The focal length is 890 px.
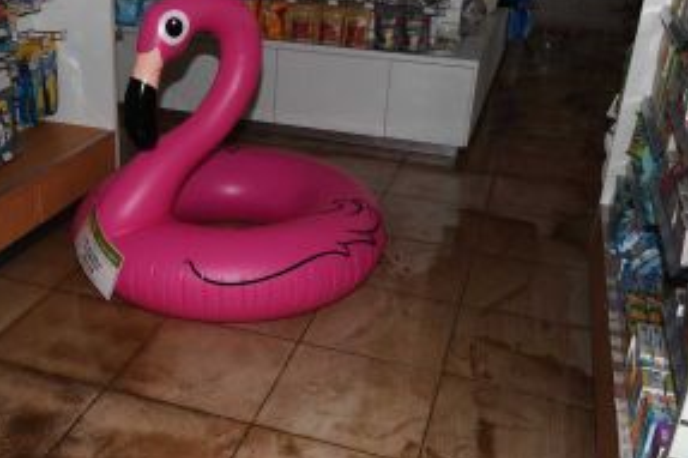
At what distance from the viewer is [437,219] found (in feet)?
18.7

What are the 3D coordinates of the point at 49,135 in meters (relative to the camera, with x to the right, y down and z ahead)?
(-1.81, -0.57, 5.24)

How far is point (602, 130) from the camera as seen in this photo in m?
7.63

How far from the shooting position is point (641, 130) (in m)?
4.59

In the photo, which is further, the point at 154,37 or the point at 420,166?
the point at 420,166

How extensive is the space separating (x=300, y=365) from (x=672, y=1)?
2498 millimetres

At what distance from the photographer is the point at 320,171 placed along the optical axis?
16.6ft

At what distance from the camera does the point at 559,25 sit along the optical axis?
470 inches

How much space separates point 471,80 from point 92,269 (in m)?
3.17

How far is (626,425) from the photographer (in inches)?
131

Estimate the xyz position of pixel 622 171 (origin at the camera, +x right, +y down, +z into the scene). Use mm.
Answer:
(1432, -303, 4870)

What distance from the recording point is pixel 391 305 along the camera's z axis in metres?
4.64

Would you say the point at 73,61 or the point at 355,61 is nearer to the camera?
the point at 73,61

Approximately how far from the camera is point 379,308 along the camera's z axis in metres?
4.60

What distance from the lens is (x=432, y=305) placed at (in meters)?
4.69

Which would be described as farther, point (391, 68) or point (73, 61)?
point (391, 68)

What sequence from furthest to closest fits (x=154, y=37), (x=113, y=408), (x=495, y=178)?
(x=495, y=178)
(x=154, y=37)
(x=113, y=408)

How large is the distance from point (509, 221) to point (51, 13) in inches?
122

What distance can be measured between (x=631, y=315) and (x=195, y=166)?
225 centimetres

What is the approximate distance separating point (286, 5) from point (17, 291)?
322 centimetres

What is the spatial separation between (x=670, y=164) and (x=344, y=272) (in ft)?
5.20

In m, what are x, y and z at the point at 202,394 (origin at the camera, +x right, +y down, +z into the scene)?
(-0.62, 0.71, 3.77)

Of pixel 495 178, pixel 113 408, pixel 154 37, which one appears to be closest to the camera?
pixel 113 408
